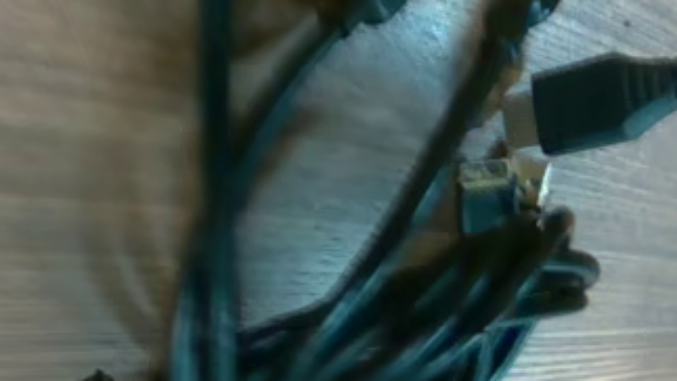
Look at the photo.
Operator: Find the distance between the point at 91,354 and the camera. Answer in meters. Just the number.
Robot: 0.150
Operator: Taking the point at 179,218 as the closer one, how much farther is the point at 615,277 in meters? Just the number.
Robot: 0.111
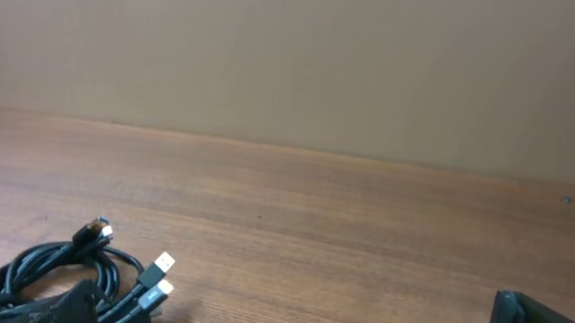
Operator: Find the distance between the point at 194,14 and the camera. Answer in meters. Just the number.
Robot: 0.632
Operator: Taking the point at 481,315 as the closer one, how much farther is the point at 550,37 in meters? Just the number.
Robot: 0.160
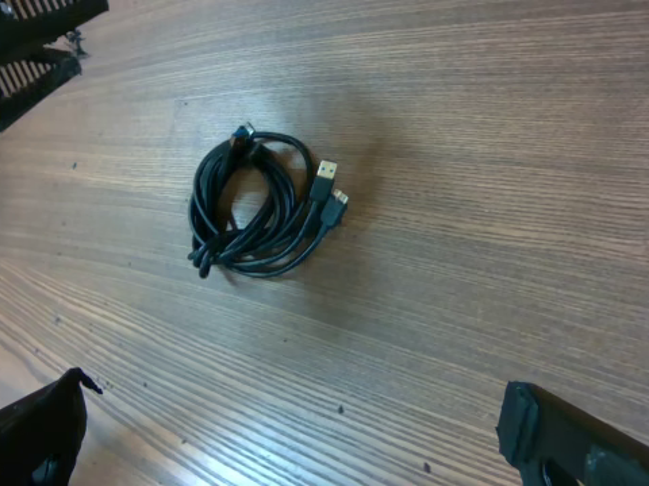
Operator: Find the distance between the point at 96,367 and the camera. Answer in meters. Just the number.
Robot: 0.457
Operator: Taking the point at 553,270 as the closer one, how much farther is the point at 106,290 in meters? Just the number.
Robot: 0.191
